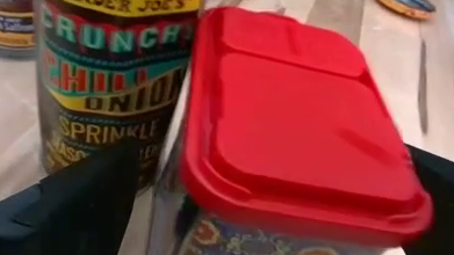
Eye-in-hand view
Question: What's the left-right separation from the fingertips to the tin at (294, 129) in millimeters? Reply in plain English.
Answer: For the fingers to line up with the tin at (294, 129), the hand should shift 6 millimetres to the right.

